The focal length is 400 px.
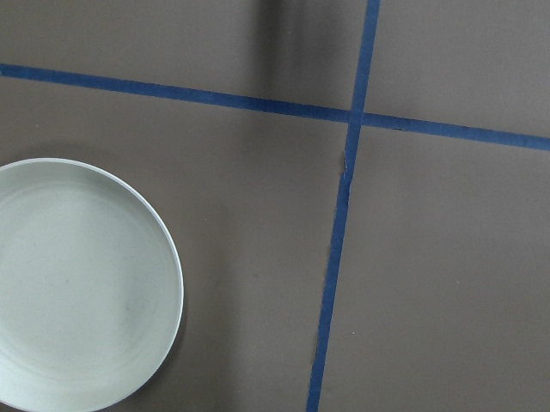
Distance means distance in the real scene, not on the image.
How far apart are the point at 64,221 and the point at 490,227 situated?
0.347 metres

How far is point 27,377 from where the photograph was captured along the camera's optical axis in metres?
0.325

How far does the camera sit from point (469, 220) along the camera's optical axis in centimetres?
32.3

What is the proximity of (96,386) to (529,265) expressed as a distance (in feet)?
1.209

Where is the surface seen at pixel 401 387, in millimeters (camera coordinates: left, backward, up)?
(-106, -334, -154)

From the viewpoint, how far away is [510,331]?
0.329 m

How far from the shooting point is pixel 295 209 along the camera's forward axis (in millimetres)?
325

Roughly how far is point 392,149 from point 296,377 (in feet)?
0.674

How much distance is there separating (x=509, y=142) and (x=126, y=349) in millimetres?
353

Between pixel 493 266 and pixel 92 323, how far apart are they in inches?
13.17

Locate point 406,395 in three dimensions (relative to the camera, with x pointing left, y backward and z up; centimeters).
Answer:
(-11.0, -33.5, -16.1)

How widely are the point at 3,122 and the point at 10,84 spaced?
0.102 ft

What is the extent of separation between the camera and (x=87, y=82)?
1.048 ft

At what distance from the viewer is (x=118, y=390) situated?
31.9 centimetres

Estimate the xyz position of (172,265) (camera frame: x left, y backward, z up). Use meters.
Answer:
(0.083, -0.318, -0.049)

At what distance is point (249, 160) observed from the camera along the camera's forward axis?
322 millimetres

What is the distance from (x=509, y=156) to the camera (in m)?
0.319

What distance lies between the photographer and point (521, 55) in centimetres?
31.2
